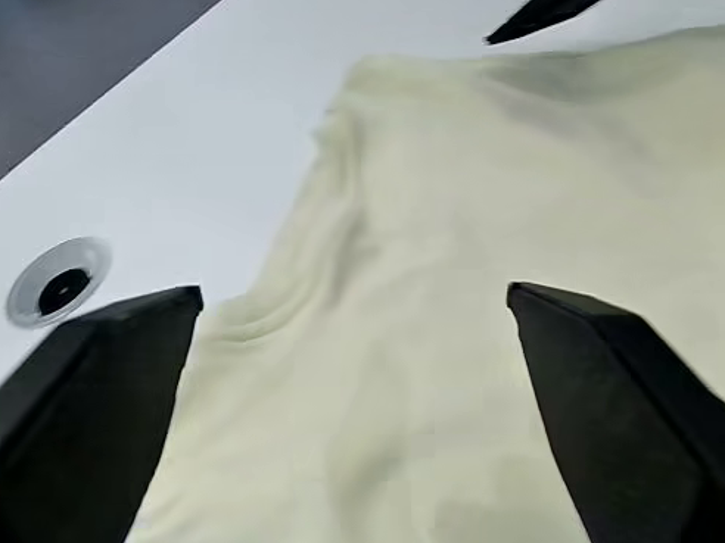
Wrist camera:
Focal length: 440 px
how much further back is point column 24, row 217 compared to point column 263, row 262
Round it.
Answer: 0.10 m
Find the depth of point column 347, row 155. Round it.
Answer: 0.29 m
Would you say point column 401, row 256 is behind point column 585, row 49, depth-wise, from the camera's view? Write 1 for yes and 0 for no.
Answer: 0
